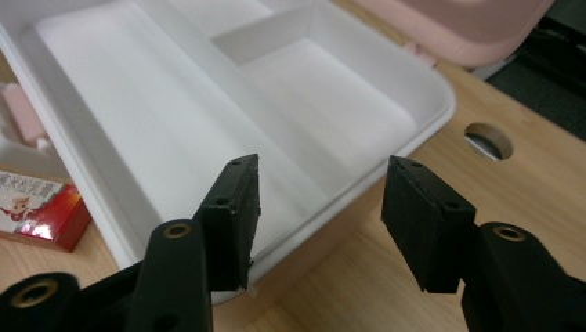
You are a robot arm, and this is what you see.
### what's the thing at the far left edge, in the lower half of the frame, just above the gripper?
small red and silver carton

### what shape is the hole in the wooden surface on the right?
The hole is round.

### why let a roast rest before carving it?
Resting lets the juices settle back into the meat so less runs out when you cut it.

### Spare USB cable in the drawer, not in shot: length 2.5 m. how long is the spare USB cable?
The spare USB cable is 2.5 m long.

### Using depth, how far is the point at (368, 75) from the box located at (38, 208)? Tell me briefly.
I'd say 23.4 centimetres.

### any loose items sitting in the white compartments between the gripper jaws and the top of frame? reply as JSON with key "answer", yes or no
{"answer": "no"}

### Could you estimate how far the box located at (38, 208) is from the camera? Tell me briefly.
Depth: 20.2 centimetres.

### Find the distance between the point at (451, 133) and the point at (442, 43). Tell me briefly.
Somewhere around 18.5 centimetres.

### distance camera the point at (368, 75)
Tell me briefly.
It's roughly 18.0 centimetres from the lens.

